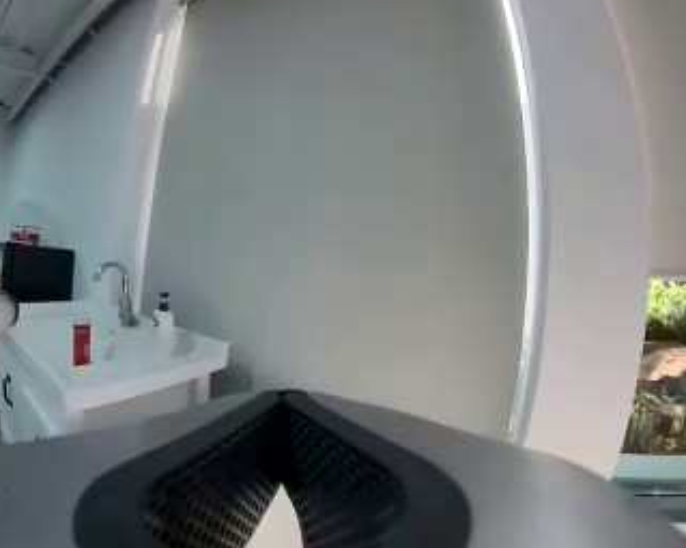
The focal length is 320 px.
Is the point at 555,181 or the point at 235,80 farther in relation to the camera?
the point at 235,80

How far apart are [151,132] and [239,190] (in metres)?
0.728

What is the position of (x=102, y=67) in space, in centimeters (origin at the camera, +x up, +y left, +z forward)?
(139.2, 160.5, 156.3)

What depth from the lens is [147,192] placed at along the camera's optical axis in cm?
139.4

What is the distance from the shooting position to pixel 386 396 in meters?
0.931

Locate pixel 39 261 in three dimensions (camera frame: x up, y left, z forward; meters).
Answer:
(0.024, 1.666, 1.343)

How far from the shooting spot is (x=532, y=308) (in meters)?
0.770

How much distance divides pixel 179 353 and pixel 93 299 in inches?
34.91

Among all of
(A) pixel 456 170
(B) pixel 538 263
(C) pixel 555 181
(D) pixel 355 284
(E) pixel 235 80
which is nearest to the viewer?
(C) pixel 555 181

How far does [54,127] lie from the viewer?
1925 millimetres

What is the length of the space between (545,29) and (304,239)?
0.879 metres

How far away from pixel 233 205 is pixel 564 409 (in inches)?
46.06

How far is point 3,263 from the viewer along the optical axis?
116.5 centimetres

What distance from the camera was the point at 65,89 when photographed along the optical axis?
190.3cm

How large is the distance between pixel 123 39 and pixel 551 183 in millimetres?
2361

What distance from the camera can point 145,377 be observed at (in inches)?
27.90

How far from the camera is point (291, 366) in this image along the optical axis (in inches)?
41.58

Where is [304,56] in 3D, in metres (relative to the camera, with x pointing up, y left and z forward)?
(0.801, 0.121, 1.042)

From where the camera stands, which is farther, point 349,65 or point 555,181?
point 349,65

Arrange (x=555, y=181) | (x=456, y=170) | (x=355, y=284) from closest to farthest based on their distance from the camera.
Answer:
(x=555, y=181)
(x=456, y=170)
(x=355, y=284)

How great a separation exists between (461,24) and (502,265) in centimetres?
72.1

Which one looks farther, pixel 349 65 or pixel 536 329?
pixel 349 65

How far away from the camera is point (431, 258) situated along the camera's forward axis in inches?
34.76
